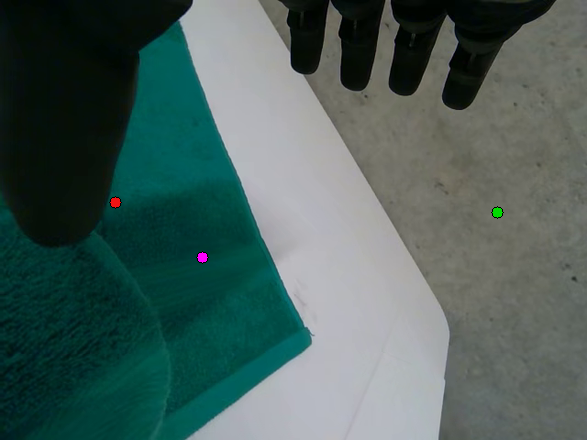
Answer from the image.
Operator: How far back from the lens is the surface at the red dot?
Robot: approx. 23.0 centimetres
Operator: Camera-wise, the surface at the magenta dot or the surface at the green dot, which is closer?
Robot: the surface at the magenta dot
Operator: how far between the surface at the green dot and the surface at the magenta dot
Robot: approx. 52.6 centimetres
